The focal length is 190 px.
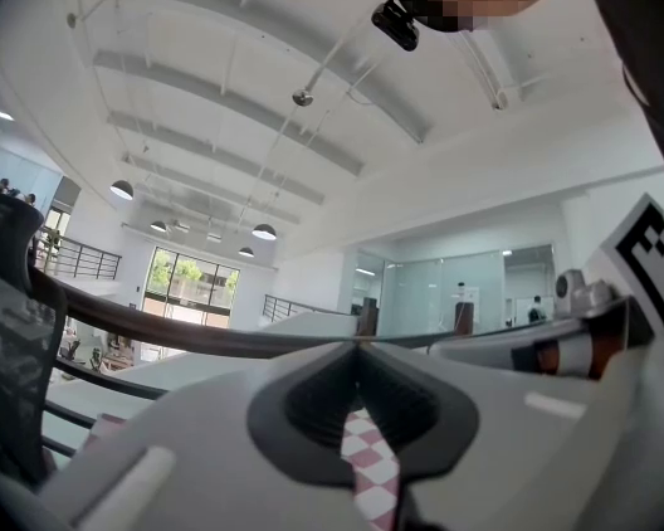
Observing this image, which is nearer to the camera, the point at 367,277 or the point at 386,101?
the point at 386,101

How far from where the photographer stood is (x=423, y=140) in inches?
87.57

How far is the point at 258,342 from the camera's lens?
1.796 ft

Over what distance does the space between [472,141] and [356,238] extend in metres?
2.296

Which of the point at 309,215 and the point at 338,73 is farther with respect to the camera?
the point at 309,215

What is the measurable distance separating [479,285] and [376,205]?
7.904 ft

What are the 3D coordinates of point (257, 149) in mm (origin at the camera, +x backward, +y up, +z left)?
(-3183, 2201, 1487)

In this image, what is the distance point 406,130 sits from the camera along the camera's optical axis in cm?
207.3

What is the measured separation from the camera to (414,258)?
160.64 inches

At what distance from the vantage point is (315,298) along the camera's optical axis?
13.617ft

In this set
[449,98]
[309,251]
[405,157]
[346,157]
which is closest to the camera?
[449,98]

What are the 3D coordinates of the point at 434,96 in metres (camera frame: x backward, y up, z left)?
(-1.578, 2.040, -1.197)

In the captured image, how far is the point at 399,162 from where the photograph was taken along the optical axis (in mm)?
2757

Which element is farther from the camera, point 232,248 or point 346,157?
point 232,248

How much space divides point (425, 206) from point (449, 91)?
4.931 ft

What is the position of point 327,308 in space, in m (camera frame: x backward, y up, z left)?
(-3.736, -0.860, 0.092)

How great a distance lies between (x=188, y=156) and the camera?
3.201m

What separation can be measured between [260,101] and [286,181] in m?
1.894

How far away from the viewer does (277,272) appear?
236.87 inches

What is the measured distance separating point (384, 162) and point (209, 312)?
19.580 ft

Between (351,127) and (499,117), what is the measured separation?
6.850 ft

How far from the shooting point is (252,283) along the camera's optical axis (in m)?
5.443

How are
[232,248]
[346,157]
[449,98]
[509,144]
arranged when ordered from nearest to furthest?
[509,144] → [449,98] → [346,157] → [232,248]
